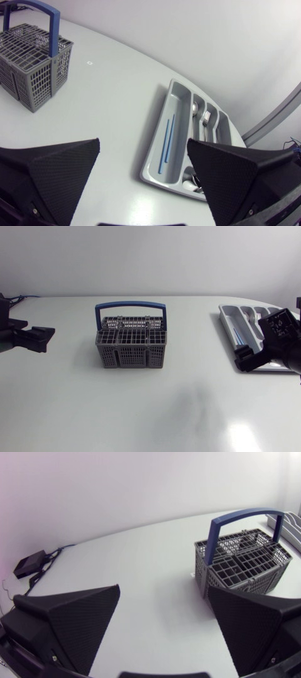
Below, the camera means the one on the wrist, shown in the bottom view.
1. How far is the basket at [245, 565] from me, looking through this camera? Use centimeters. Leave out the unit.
24.0
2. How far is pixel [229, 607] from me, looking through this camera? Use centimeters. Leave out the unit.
7.2
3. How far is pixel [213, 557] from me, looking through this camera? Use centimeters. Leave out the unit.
24.1
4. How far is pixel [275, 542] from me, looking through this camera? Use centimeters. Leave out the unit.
25.3
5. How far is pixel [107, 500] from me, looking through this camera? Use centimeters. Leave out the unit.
57.6
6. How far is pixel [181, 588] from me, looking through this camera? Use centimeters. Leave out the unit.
37.4
